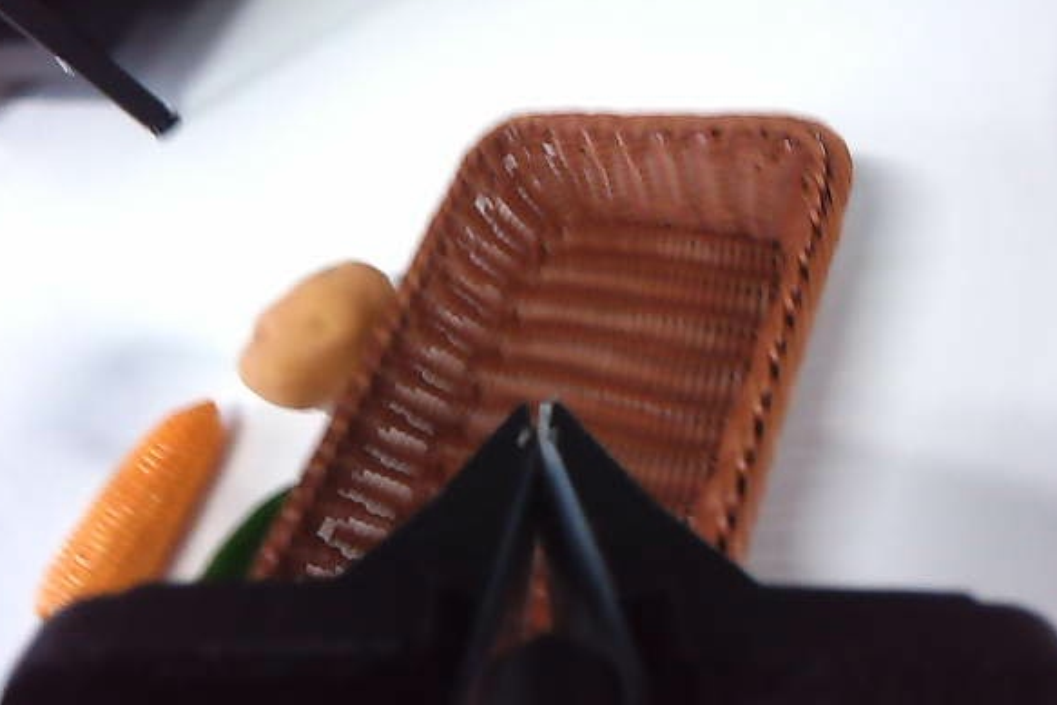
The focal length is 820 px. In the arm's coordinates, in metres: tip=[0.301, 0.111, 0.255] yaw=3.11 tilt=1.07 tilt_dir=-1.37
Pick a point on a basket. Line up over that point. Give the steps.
Basket: at (624, 269)
Going straight down, the gripper lands at: (776, 688)
Gap right in the picture ≈ -0.039 m
Gap up in the picture ≈ 0.191 m
Picture right, in the arm's axes = (cos(yaw), sin(yaw)) = (cos(3.11), sin(3.11)) = (-1.000, 0.032)
Picture up, in the arm's axes = (-sin(yaw), cos(yaw)) = (-0.032, -1.000)
Move = gap right × picture right + gap up × picture up = -0.039 × (-1.000, 0.032) + 0.191 × (-0.032, -1.000) = (0.033, -0.192) m
New position = tip + move = (0.301, 0.111) + (0.033, -0.192) = (0.334, -0.081) m
Length of the move = √(0.033² + (-0.192)²) = 0.195 m
Lined up to begin with (within 0.02 m)? 0.195 ≥ 0.02, so no
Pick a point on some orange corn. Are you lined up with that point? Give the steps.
Orange corn: at (120, 546)
Going straight down, the gripper lands at: (776, 688)
Gap right in the picture ≈ -0.318 m
Gap up in the picture ≈ 0.084 m
Picture right, in the arm's axes = (cos(yaw), sin(yaw)) = (cos(3.11), sin(3.11)) = (-1.000, 0.032)
Picture up, in the arm's axes = (-sin(yaw), cos(yaw)) = (-0.032, -1.000)
Move = gap right × picture right + gap up × picture up = -0.318 × (-1.000, 0.032) + 0.084 × (-0.032, -1.000) = (0.315, -0.094) m
New position = tip + move = (0.301, 0.111) + (0.315, -0.094) = (0.616, 0.017) m
Length of the move = √(0.315² + (-0.094)²) = 0.329 m
Lined up (within 0.02 m)? 0.329 ≥ 0.02, so no
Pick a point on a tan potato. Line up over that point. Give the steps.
Tan potato: at (301, 356)
Going straight down, the gripper lands at: (776, 688)
Gap right in the picture ≈ -0.188 m
Gap up in the picture ≈ 0.145 m
Picture right, in the arm's axes = (cos(yaw), sin(yaw)) = (cos(3.11), sin(3.11)) = (-1.000, 0.032)
Picture up, in the arm's axes = (-sin(yaw), cos(yaw)) = (-0.032, -1.000)
Move = gap right × picture right + gap up × picture up = -0.188 × (-1.000, 0.032) + 0.145 × (-0.032, -1.000) = (0.183, -0.151) m
New position = tip + move = (0.301, 0.111) + (0.183, -0.151) = (0.484, -0.040) m
Length of the move = √(0.183² + (-0.151)²) = 0.237 m
Lined up to begin with (within 0.02 m)? 0.237 ≥ 0.02, so no
